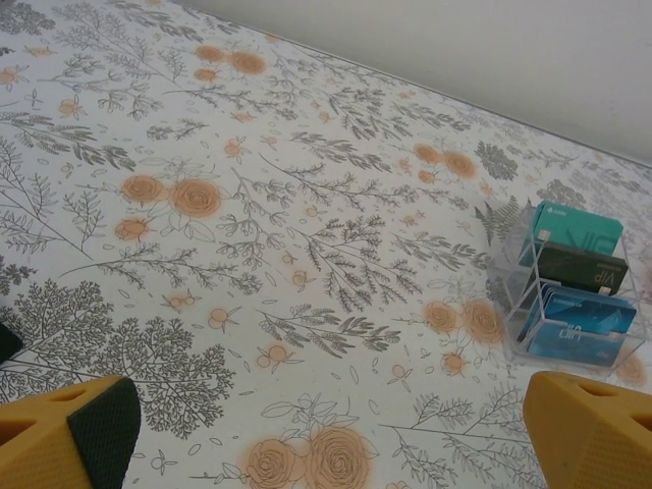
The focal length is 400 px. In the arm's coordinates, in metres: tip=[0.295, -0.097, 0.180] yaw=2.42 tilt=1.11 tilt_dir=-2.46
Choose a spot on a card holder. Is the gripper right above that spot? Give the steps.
Card holder: pixel (551, 343)
Where the gripper would land: (239, 481)
Error right in the image ≈ 0.237 m
Error up in the image ≈ 0.099 m
Image right, in the arm's axes = (cos(yaw), sin(yaw)) = (cos(2.42), sin(2.42)) = (-0.751, 0.661)
Image up, in the arm's axes = (-sin(yaw), cos(yaw)) = (-0.661, -0.751)
Move = error right · image right + error up · image up = 0.237 · (-0.751, 0.661) + 0.099 · (-0.661, -0.751) = (-0.243, 0.082) m
Goal = tip + move = (0.295, -0.097) + (-0.243, 0.082) = (0.052, -0.015) m
Distance to move = √((-0.243)² + 0.082²) = 0.256 m
Lined up (within 0.02 m)? 0.256 ≥ 0.02, so no
